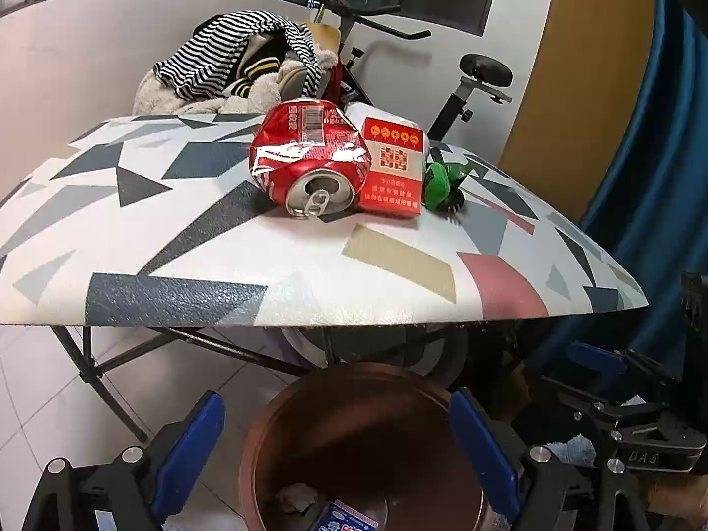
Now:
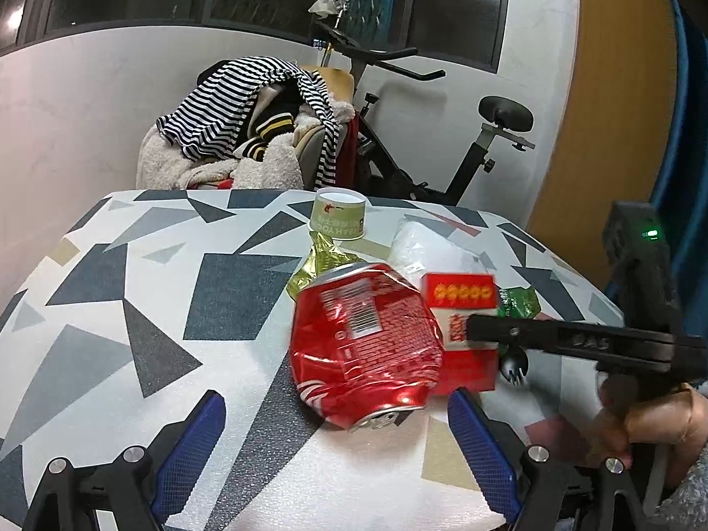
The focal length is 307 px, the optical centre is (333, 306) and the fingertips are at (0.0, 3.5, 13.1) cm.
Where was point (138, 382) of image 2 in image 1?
[118, 201]
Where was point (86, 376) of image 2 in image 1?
[76, 205]
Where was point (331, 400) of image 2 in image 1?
[275, 173]
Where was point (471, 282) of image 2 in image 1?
[402, 130]
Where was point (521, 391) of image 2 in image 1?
[453, 225]
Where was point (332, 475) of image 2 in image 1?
[264, 241]
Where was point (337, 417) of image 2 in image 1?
[277, 189]
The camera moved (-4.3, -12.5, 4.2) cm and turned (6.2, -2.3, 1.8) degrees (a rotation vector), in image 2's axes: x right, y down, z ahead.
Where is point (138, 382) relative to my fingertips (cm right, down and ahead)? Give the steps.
In image 1: (118, 201)
Lens distortion: too large to triangulate
Estimated depth ≈ 19.5 cm
Right of the camera ≈ -15.0 cm
Down from the camera ≈ 5.8 cm
From the fingertips = (right, down, depth) - fingertips = (-15.0, 5.8, 19.5) - (0.0, 3.5, 13.1) = (-15.0, 2.3, 6.4) cm
Between the fingers? no
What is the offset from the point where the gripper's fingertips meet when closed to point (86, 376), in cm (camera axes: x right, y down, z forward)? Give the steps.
In image 1: (76, 205)
Lens distortion: too large to triangulate
Estimated depth ≈ 18.5 cm
Right of the camera ≈ -20.3 cm
Down from the camera ≈ 5.7 cm
From the fingertips = (right, down, depth) - fingertips = (-20.3, 5.7, 18.5) - (0.0, 3.5, 13.1) = (-20.3, 2.2, 5.4) cm
Between the fingers? no
